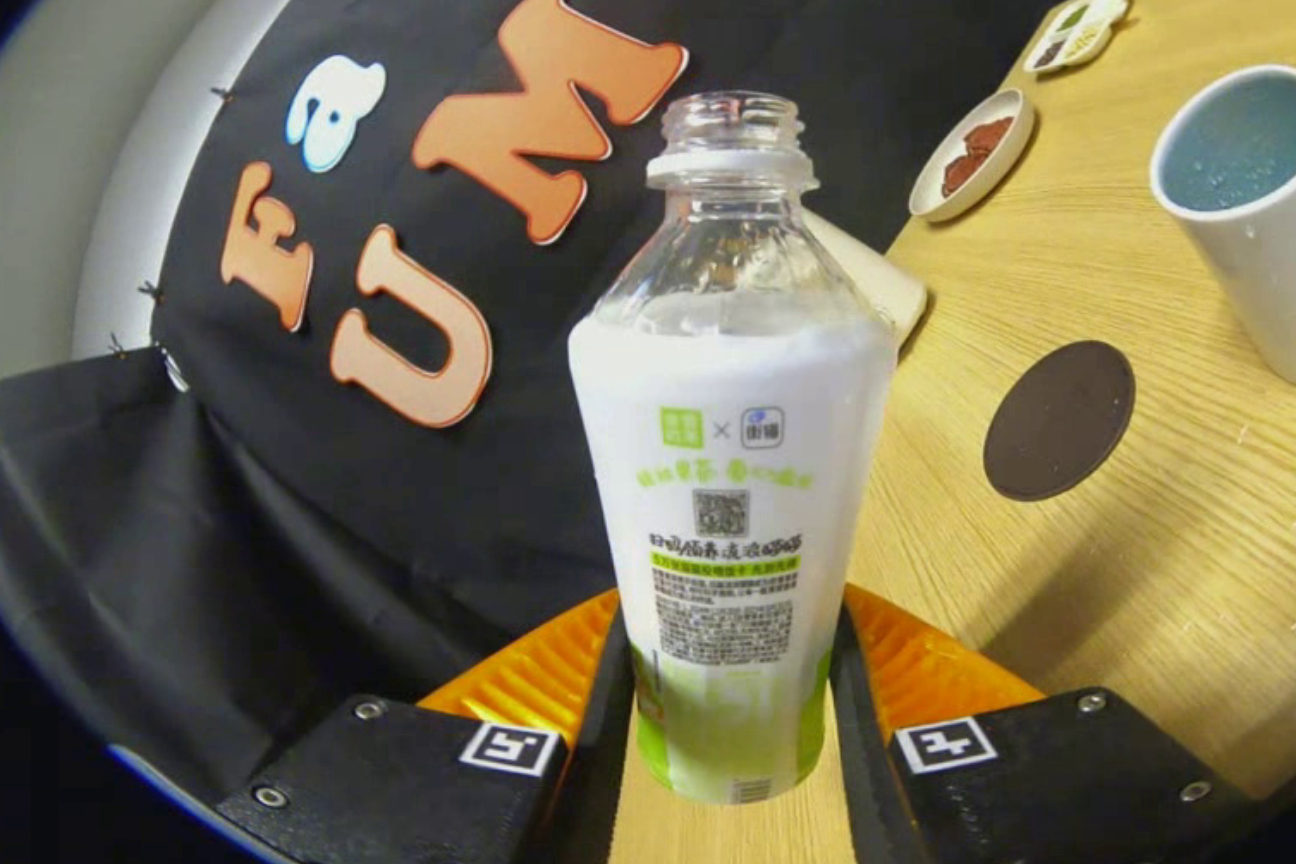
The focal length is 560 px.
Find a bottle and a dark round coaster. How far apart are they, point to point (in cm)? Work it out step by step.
Bottle: pixel (734, 473), depth ≈ 8.5 cm
Dark round coaster: pixel (1059, 421), depth ≈ 25.3 cm
Offset across the image ≈ 16.9 cm
Depth offset = 25.3 - 8.5 = 16.8 cm
Straight-line distance = √(offset across the image² + depth offset²) = √(16.9² + 16.8²) = 23.8 cm
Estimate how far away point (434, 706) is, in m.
0.07
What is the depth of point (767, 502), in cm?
8.7
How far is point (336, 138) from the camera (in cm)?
68.1
